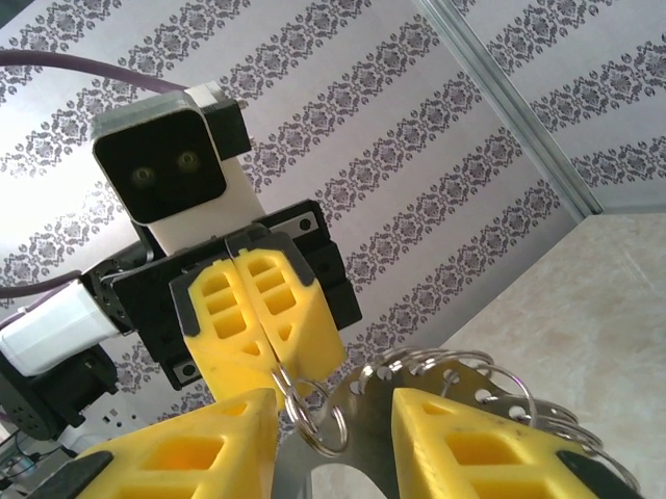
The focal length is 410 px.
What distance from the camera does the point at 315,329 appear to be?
0.140m

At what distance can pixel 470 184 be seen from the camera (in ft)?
2.656

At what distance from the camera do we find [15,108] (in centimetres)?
70.6

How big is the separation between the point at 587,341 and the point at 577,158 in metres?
0.407

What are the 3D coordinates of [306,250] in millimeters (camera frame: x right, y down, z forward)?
(-14, -2, 210)

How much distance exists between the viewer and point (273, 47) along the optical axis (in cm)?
74.7

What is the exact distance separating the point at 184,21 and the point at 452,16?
48.9cm

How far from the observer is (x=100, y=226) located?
74.0cm

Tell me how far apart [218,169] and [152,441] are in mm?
126

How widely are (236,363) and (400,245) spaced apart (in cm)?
69.8

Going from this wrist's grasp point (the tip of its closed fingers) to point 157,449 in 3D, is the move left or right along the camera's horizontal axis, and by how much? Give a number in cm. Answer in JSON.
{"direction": "left", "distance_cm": 3.0}

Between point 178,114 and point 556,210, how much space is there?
849 mm

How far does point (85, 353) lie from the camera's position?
1.431 ft

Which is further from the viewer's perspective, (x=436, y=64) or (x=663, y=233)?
(x=436, y=64)

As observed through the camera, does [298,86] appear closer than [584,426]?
No

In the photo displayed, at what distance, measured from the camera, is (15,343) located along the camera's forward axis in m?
0.375

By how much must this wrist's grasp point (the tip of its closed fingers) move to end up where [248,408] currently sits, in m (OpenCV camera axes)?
(-0.017, -0.005, -0.013)

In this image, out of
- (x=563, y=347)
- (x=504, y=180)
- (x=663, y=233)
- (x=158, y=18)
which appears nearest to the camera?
(x=563, y=347)

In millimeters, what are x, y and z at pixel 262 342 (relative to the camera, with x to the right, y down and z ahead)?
(-23, 29, 132)

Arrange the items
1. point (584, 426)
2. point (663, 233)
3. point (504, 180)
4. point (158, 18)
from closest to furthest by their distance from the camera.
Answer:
point (584, 426) < point (663, 233) < point (158, 18) < point (504, 180)

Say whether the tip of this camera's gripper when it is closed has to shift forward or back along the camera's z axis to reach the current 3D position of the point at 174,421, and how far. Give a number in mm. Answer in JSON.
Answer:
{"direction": "back", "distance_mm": 19}

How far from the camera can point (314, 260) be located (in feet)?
0.673

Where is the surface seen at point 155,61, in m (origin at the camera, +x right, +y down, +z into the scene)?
(-0.318, -0.344, 0.726)

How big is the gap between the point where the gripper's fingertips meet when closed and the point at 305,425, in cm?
3.5

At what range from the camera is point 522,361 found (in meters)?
0.568

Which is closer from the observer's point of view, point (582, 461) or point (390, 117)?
point (582, 461)

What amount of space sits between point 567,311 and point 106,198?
0.787 metres
